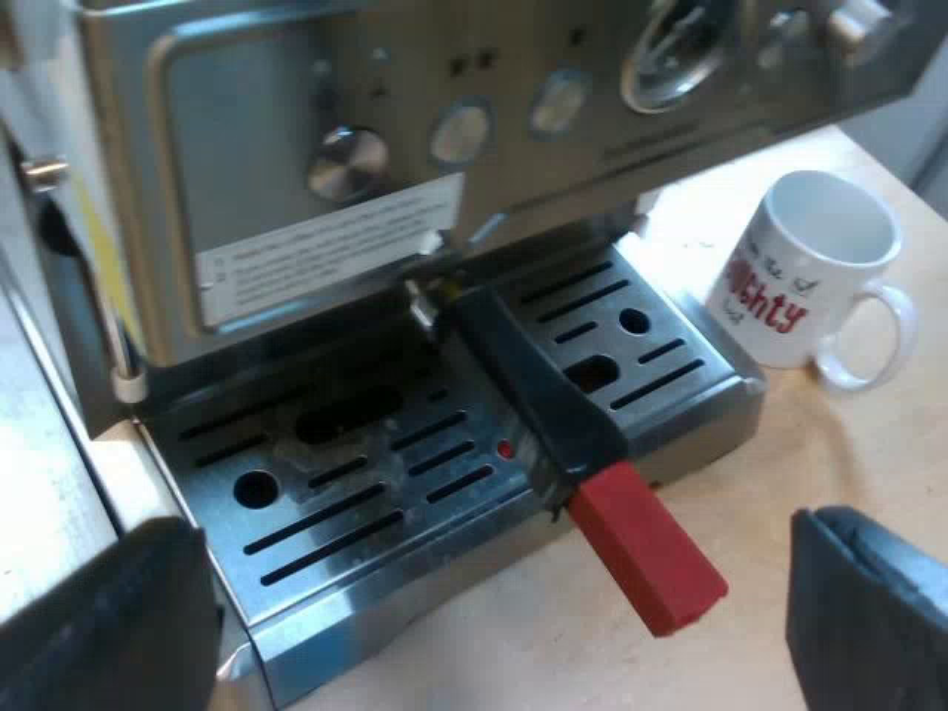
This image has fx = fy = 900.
### Check whether the width of the mug seen at column 808, row 267 is under 50 mm. True or false?
false

### Which is farther from the spot the photo was taken from, the gauge seen at column 673, row 58 or the round knob seen at column 348, row 159?
the gauge

### Whats the length of the pale label seen at column 326, row 252
Give it in millimetres. Roughly is fine.
around 69 mm

### Out of the slotted tray seen at column 443, row 591 and the holder seen at column 533, row 387, which is closer in?
the holder

### What distance separates the machine seen at column 443, row 148 from the camera, in millimetres? Roughly is fine.
around 214 mm

